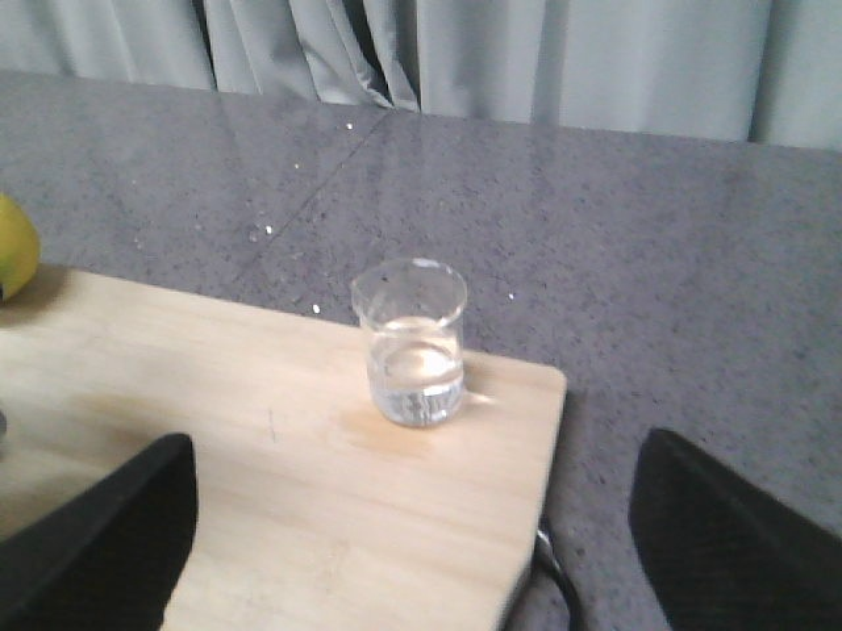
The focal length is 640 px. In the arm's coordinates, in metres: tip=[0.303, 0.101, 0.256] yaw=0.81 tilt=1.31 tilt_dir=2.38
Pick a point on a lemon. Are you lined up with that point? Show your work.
Lemon: pixel (19, 235)
Spot straight below the gripper: below the picture
Gap right in the picture ~ -0.222 m
Gap up in the picture ~ 0.240 m
Picture right, in the arm's axes = (cos(yaw), sin(yaw)) = (cos(0.81), sin(0.81)) = (0.689, 0.724)
Picture up, in the arm's axes = (-sin(yaw), cos(yaw)) = (-0.724, 0.689)
Move = gap right * picture right + gap up * picture up = -0.222 * (0.689, 0.724) + 0.240 * (-0.724, 0.689) = (-0.327, 0.005) m
Target = tip + move = (0.303, 0.101) + (-0.327, 0.005) = (-0.024, 0.106) m
Length of the move = sqrt((-0.327)**2 + 0.005**2) = 0.327 m
Lined up (within 0.02 m)? 0.327 >= 0.02, so no
